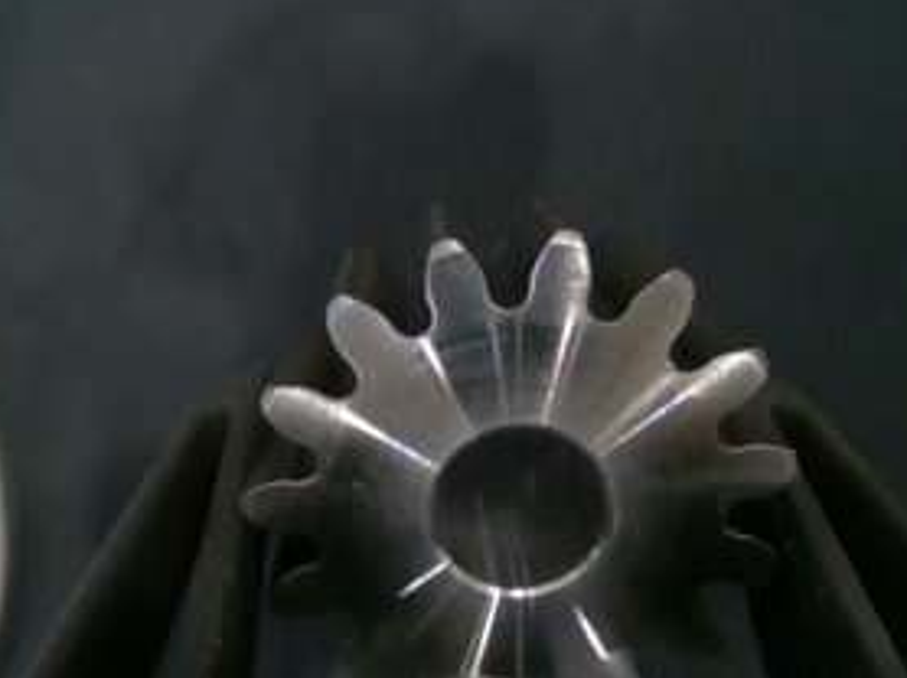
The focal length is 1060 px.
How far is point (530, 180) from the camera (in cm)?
15.8
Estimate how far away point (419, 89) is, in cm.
15.5
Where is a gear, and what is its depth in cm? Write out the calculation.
Position in the image: (513, 503)
Endpoints: (343, 357), (687, 605)
Span in the image = √((687 − 343)² + (605 − 357)²) = 424 px
True span ≈ 3.8 cm
Distance from the camera = focal length × true span ÷ span in the image = 1060 × 3.8 ÷ 424 = 9.5 cm
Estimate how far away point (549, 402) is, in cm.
9.2
